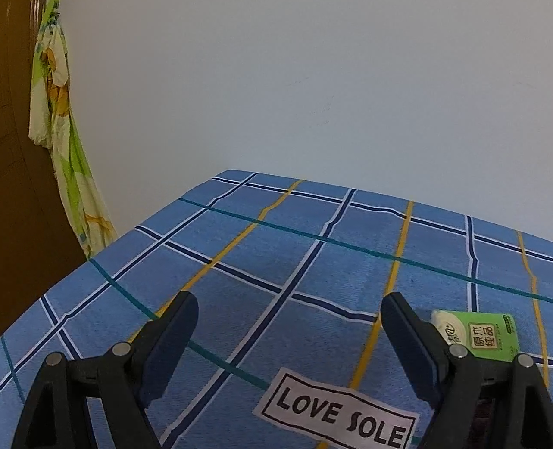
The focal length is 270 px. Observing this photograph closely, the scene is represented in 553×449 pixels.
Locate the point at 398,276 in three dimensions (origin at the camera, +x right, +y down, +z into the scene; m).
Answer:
(0.119, 0.052, 0.237)

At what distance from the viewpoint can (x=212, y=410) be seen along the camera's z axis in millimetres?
146

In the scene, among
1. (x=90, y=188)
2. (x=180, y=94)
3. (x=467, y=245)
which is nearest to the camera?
(x=467, y=245)

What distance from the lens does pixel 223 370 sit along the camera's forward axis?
0.570 ft

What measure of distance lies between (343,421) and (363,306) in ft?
0.343

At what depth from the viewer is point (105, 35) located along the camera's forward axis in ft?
1.408

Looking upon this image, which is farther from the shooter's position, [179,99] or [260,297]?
[179,99]

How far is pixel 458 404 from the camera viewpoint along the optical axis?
43mm

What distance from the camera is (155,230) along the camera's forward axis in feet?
1.071

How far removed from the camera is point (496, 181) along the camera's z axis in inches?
10.10

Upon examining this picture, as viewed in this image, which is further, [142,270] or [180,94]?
[180,94]

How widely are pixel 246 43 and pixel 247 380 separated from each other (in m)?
0.419

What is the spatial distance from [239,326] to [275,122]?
29.8cm

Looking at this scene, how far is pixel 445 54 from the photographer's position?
21.3 centimetres

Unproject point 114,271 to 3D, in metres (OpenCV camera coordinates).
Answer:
(-0.191, 0.056, 0.265)

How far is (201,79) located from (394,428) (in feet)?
1.717

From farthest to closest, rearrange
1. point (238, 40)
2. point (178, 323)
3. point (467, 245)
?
point (238, 40), point (467, 245), point (178, 323)

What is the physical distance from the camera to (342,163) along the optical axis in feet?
1.194

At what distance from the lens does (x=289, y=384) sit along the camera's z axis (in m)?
0.162

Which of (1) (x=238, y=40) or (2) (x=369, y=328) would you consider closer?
(2) (x=369, y=328)

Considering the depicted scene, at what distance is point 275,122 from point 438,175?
24.9 cm

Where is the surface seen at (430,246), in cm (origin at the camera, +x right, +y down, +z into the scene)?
(17.7, 2.6, 26.5)

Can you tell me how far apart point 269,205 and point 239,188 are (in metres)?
0.074
